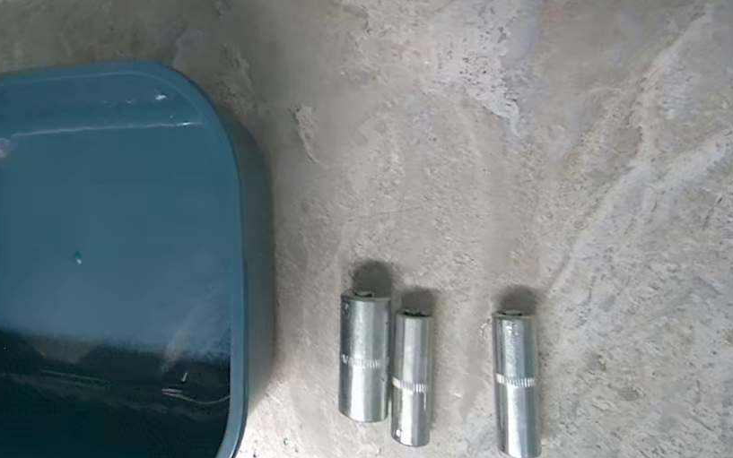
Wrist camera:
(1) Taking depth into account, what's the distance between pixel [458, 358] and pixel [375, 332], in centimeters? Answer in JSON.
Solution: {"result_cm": 3.4}
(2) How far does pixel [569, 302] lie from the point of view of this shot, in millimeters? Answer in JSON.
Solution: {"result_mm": 254}
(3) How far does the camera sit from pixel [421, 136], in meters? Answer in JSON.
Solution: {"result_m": 0.256}
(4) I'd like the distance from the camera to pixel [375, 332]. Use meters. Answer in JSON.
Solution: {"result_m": 0.252}
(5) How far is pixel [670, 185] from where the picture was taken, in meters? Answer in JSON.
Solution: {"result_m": 0.245}
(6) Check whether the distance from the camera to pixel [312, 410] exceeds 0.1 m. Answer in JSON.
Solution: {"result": true}
